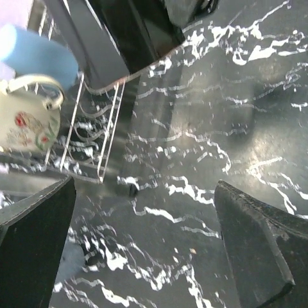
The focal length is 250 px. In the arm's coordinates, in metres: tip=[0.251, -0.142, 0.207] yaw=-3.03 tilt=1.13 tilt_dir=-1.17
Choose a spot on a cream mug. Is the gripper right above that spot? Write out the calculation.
Cream mug: pixel (4, 122)
Where the gripper would land: (225, 195)
Gap right in the image ≈ -0.273 m
Gap up in the image ≈ 0.100 m
Image right, in the arm's axes = (cos(yaw), sin(yaw)) = (cos(-3.03), sin(-3.03)) = (-0.994, -0.111)
Image up, in the arm's axes = (-sin(yaw), cos(yaw)) = (0.111, -0.994)
Move = gap right · image right + gap up · image up = -0.273 · (-0.994, -0.111) + 0.100 · (0.111, -0.994) = (0.282, -0.069) m
New position = tip + move = (0.251, -0.142) + (0.282, -0.069) = (0.533, -0.211) m
Length of the move = √(0.282² + (-0.069)²) = 0.290 m
Lined up (within 0.02 m)? 0.290 ≥ 0.02, so no
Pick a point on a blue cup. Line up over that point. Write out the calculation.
Blue cup: pixel (36, 54)
Where the gripper would land: (225, 195)
Gap right in the image ≈ -0.236 m
Gap up in the image ≈ 0.203 m
Image right, in the arm's axes = (cos(yaw), sin(yaw)) = (cos(-3.03), sin(-3.03)) = (-0.994, -0.111)
Image up, in the arm's axes = (-sin(yaw), cos(yaw)) = (0.111, -0.994)
Move = gap right · image right + gap up · image up = -0.236 · (-0.994, -0.111) + 0.203 · (0.111, -0.994) = (0.257, -0.176) m
New position = tip + move = (0.251, -0.142) + (0.257, -0.176) = (0.508, -0.318) m
Length of the move = √(0.257² + (-0.176)²) = 0.311 m
Lined up already (within 0.02 m)? 0.311 ≥ 0.02, so no
